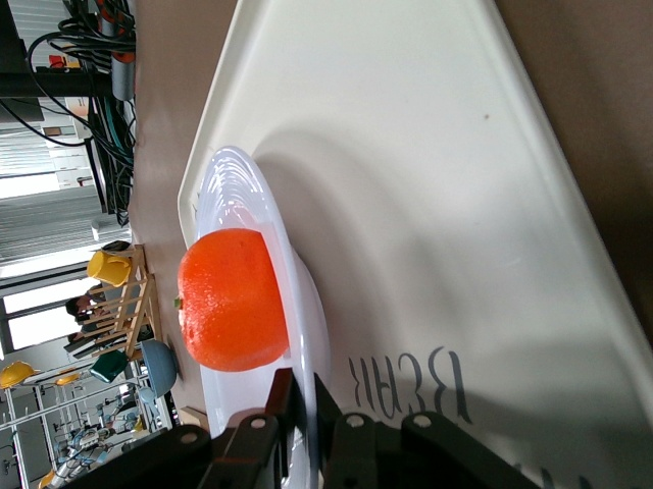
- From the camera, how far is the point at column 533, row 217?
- 10.1 cm.
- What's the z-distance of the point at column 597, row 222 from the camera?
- 9.2 cm.
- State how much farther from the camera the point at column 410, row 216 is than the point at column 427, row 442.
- 3.8 cm.
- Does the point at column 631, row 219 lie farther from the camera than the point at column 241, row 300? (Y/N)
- N.
